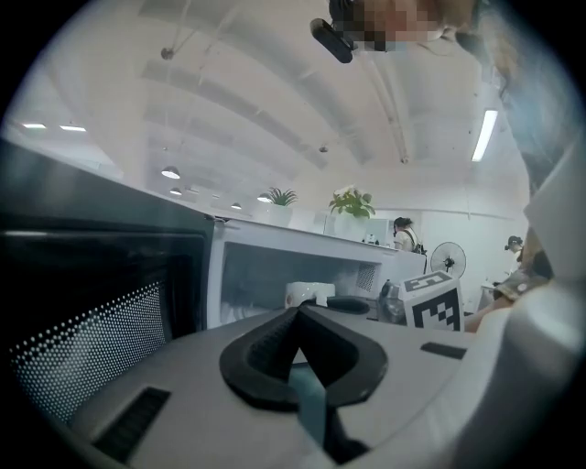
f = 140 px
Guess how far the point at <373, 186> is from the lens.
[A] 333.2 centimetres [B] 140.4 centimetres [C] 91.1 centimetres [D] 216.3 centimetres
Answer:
A
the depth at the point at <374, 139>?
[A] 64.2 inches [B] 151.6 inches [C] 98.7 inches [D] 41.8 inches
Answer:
C
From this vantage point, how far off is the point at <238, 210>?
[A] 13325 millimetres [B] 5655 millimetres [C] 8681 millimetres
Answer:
B
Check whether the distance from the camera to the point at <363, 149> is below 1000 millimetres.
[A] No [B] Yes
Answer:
A
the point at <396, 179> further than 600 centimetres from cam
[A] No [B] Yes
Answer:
A
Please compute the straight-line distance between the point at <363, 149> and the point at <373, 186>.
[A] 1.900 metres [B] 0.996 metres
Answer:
B
